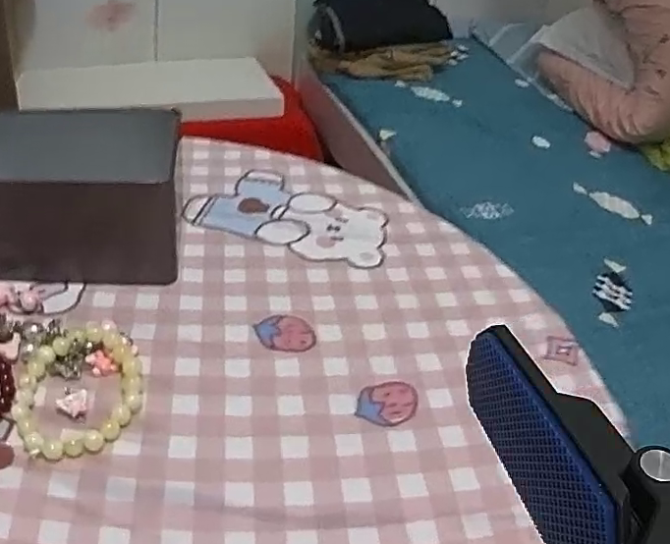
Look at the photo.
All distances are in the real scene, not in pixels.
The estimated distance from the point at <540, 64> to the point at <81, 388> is 59.5 in.
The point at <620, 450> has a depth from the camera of 3.2 in.
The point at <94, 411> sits 10.3 in from the camera.
